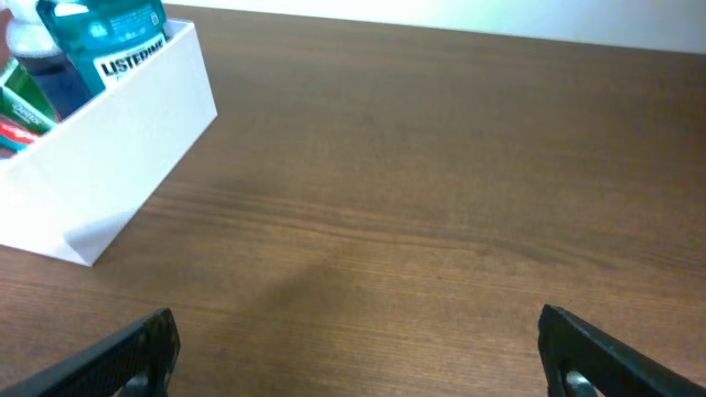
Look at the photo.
Calculate the tool-frame translation, excluding approach, that aligns the gripper with the teal mouthwash bottle at [106, 32]. (Unit: mm) Leave out the unit. Count right and down as positive. -> (-168, -73)
How far must the jaws travel forward to reach the level of the teal mouthwash bottle at [106, 32]? (Unit: mm) Leave out the unit. -> 195
